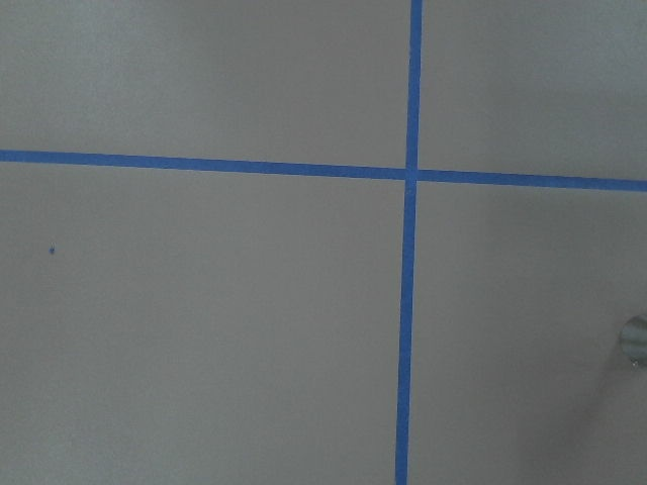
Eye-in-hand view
| the surface at column 4, row 96 distance from the surface at column 457, row 202 (cm) | 40.2 |
| the surface at column 159, row 398 distance to camera (cm) | 38.7 |
| estimated depth of the surface at column 132, row 265 (cm) | 39.5 |
| the surface at column 4, row 96 distance to camera (cm) | 40.6 |
| depth at the surface at column 457, row 202 (cm) | 39.9 |
